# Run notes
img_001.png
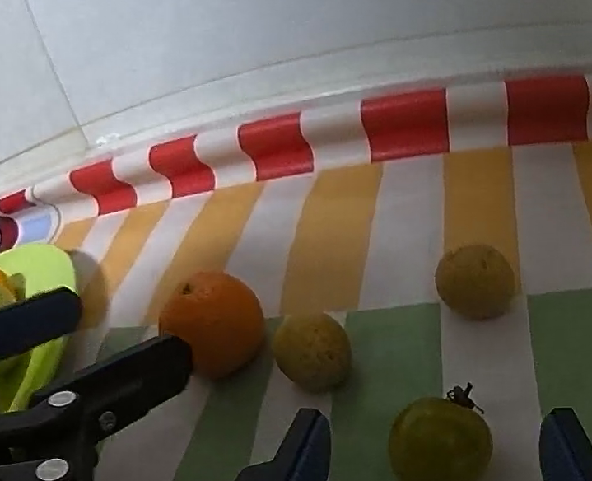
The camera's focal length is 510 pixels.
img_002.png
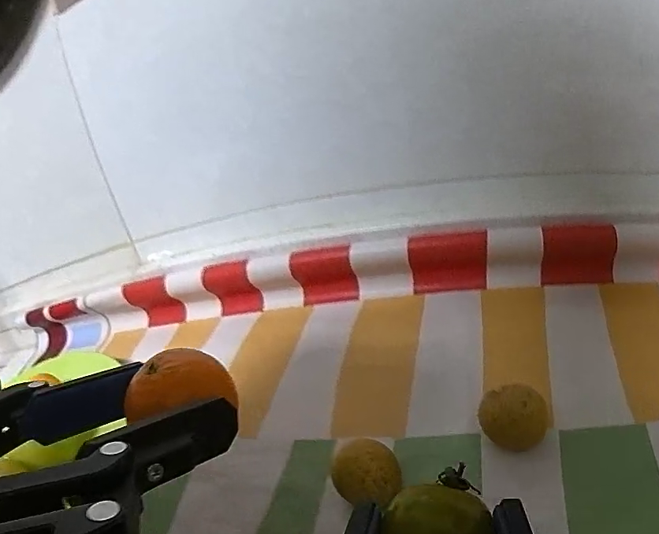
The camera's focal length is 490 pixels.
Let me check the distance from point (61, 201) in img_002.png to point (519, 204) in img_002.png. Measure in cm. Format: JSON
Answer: {"estimate_cm": 33.1}
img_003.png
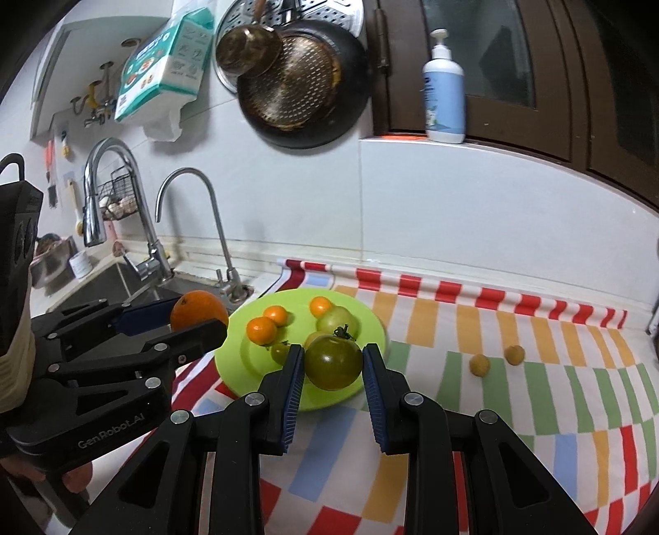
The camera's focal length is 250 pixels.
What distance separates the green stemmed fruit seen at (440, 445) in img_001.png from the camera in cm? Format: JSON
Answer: {"estimate_cm": 11.8}
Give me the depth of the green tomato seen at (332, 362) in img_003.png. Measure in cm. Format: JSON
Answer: {"estimate_cm": 10.9}
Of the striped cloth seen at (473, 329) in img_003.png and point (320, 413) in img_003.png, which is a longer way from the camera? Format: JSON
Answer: {"estimate": "striped cloth seen at (473, 329) in img_003.png"}
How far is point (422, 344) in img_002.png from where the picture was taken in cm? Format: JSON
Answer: {"estimate_cm": 24.6}
